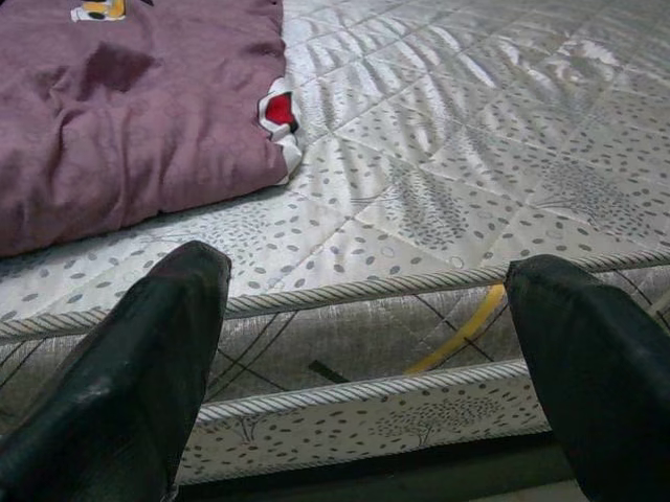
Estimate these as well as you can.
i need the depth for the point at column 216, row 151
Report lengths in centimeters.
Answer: Approx. 31.2 centimeters.
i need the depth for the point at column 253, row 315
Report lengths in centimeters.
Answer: Approx. 26.0 centimeters.
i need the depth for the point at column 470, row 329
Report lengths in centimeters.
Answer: Approx. 28.1 centimeters.
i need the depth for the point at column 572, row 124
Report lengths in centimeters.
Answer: Approx. 44.8 centimeters.
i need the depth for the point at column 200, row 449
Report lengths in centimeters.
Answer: Approx. 31.2 centimeters.
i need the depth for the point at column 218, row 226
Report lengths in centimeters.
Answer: Approx. 31.2 centimeters.
